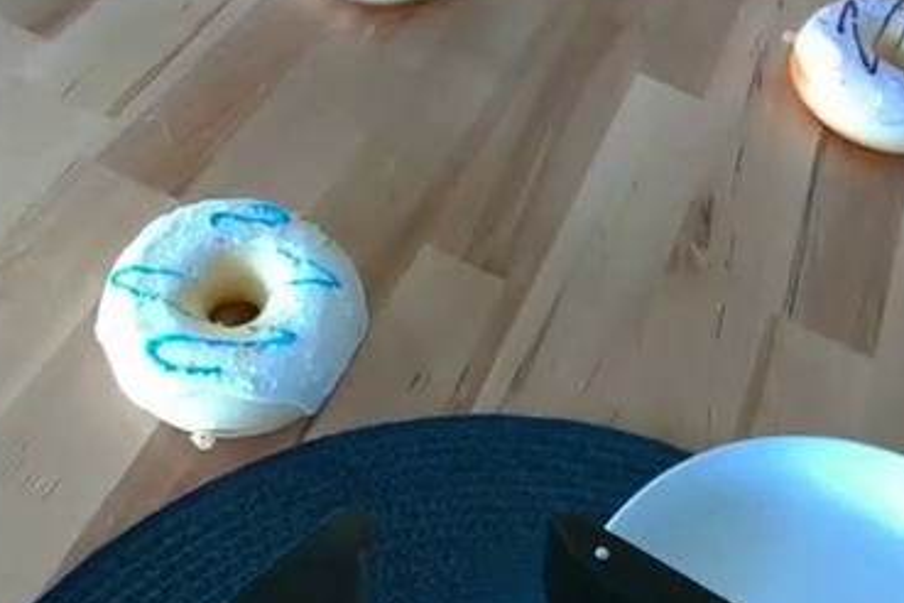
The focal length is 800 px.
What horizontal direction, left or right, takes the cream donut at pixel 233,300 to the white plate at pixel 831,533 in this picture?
right
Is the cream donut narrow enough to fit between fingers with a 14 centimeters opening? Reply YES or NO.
YES
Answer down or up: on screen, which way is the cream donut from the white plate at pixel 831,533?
up
